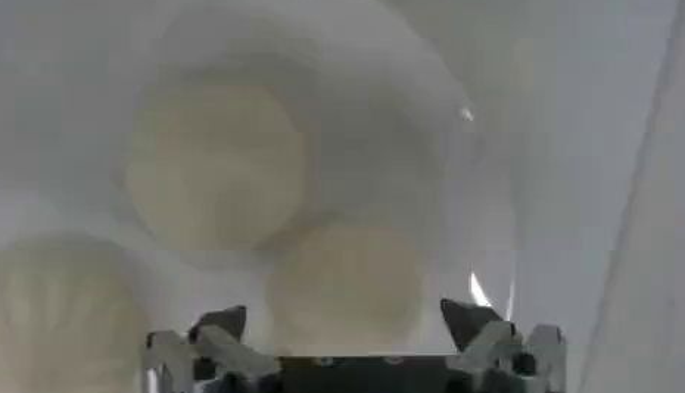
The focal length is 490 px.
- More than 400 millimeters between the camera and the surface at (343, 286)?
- no
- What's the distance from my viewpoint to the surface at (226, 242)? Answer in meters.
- 0.229 meters
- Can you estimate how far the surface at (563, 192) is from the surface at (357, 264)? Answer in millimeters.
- 149 millimeters
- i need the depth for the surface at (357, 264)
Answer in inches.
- 10.1 inches
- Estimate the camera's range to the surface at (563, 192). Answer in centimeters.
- 31.3 centimeters
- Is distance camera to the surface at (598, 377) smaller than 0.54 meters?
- yes
